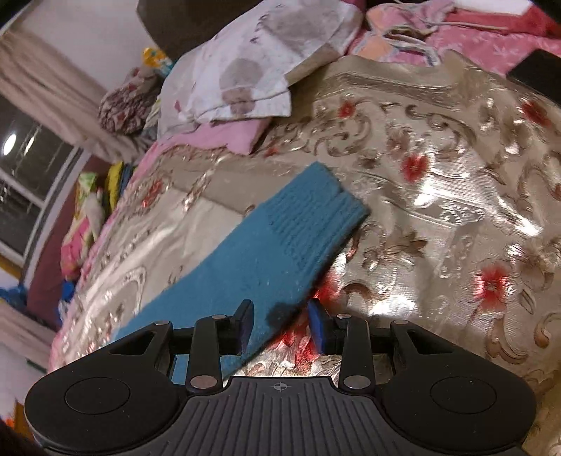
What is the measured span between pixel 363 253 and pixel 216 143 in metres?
0.355

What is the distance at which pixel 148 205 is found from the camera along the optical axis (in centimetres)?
57.7

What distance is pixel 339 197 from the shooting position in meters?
0.175

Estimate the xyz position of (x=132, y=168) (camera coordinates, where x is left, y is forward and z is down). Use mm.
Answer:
(1020, 1527, -510)

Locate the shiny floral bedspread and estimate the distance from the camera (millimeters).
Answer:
[438,175], 153 millimeters

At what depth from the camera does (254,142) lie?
30.9 centimetres

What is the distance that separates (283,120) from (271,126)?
1.02 inches

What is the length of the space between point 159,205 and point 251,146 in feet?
1.013

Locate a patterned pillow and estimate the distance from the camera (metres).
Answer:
(252, 59), 0.262 metres

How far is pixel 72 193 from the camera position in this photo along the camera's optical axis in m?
1.569

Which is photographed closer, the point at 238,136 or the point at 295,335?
the point at 295,335

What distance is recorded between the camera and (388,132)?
0.188m

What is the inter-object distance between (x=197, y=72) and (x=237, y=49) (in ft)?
0.560

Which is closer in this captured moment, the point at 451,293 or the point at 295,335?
the point at 451,293

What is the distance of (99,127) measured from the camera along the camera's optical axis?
4.892 feet

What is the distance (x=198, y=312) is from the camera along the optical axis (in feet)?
0.675

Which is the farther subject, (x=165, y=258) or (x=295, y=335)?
(x=165, y=258)

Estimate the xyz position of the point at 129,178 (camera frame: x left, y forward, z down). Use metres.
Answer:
(1.018, 1.505, -0.434)

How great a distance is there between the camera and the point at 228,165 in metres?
0.342
